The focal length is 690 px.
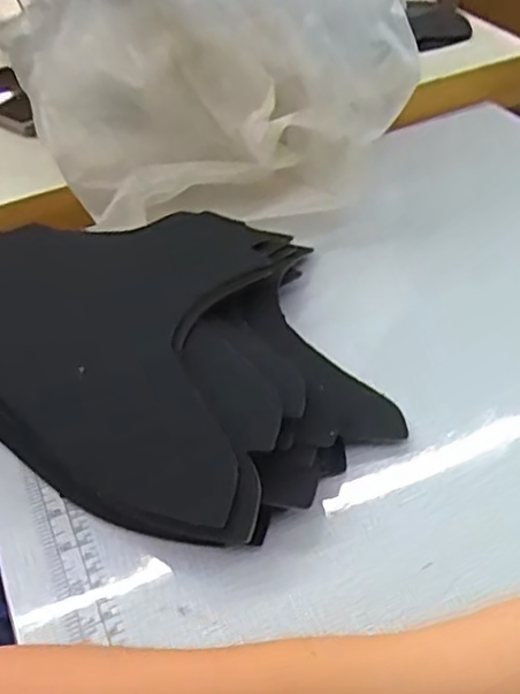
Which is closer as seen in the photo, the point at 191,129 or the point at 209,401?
the point at 209,401

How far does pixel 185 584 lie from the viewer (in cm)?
34.1

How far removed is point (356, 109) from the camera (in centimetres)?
58.4

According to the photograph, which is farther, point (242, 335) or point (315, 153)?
point (315, 153)

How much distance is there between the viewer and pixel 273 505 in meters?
0.35

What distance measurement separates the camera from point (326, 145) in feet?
1.99

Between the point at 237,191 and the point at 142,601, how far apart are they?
1.195 ft

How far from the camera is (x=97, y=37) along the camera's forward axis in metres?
0.64

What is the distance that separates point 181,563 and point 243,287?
19.0cm

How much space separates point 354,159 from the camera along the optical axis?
0.57 m

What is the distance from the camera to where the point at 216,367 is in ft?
1.30

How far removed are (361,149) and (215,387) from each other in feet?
0.91

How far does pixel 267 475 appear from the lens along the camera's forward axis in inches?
14.02

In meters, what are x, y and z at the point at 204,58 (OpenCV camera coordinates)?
(-0.043, -0.235, 0.622)

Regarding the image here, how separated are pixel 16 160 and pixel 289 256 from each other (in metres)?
0.40

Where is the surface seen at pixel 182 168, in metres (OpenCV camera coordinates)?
(-0.059, -0.136, 0.576)

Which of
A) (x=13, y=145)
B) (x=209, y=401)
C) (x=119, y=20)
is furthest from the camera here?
(x=13, y=145)

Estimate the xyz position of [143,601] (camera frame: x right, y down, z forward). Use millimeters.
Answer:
(-59, 127, 338)

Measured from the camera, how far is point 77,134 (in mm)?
620

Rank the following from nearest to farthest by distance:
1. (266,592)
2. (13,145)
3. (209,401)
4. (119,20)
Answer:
(266,592), (209,401), (119,20), (13,145)

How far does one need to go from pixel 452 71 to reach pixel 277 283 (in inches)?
14.62

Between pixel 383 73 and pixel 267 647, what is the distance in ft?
1.49

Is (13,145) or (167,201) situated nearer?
(167,201)
